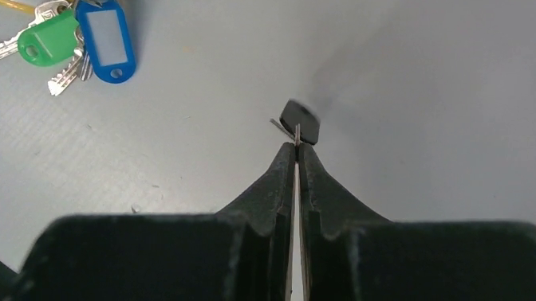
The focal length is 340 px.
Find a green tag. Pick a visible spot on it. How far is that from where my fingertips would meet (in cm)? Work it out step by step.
Where the fingertips would meet: pixel (296, 149), depth ≈ 14.9 cm
Green tag: pixel (47, 42), depth ≈ 18.6 cm
Forward = object depth - fingertip depth = 18.6 - 14.9 = 3.7 cm
Right of the fingertips ≈ -13.7 cm
Down from the fingertips ≈ -5.4 cm
Total distance = √(forward² + right² + down²) = √(3.7² + (-13.7)² + (-5.4)²) = 15.2 cm
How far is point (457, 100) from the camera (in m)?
0.225
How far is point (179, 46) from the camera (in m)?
0.202
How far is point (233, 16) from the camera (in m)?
0.205
